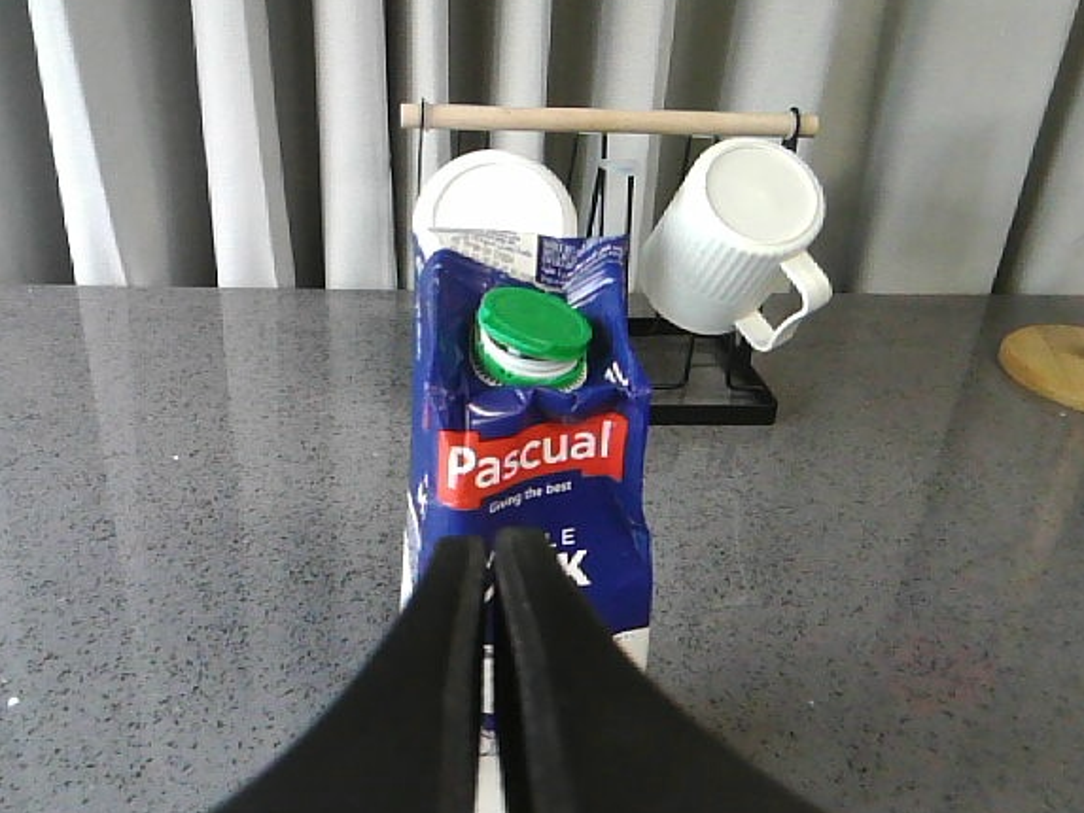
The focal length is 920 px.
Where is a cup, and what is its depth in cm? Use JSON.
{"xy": [744, 214], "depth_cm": 49.0}
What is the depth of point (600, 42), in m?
0.67
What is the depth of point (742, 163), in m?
0.50
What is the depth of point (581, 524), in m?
0.24
